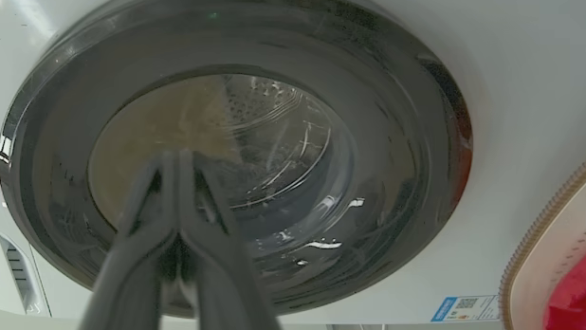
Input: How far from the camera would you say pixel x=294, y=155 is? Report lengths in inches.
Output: roughly 23.2 inches
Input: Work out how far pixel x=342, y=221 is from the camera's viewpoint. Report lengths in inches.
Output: roughly 23.4 inches
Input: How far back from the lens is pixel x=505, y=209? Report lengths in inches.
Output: roughly 25.3 inches
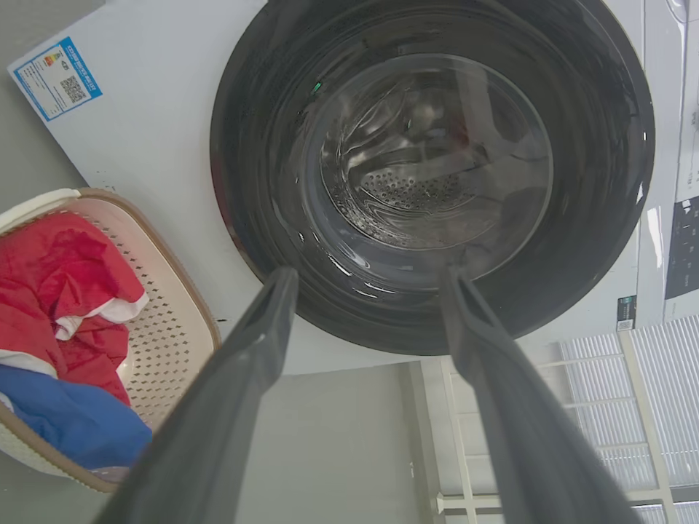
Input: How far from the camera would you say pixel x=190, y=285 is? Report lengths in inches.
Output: roughly 20.2 inches
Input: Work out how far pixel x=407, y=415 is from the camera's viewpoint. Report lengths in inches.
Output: roughly 68.9 inches
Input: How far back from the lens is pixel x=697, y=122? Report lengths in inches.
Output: roughly 13.2 inches
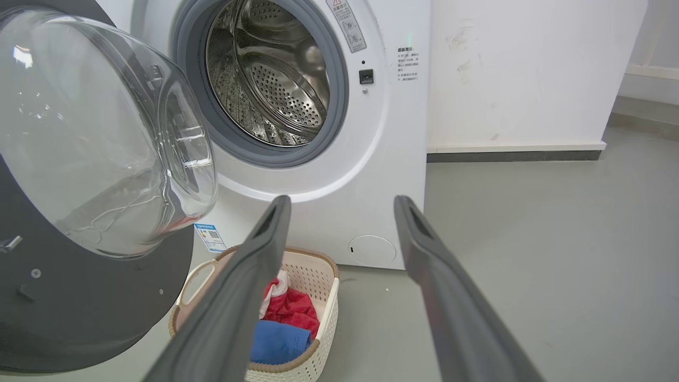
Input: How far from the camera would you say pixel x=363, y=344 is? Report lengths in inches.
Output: roughly 21.4 inches
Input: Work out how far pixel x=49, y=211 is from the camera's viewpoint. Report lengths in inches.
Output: roughly 8.5 inches
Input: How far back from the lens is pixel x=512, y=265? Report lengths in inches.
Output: roughly 25.4 inches
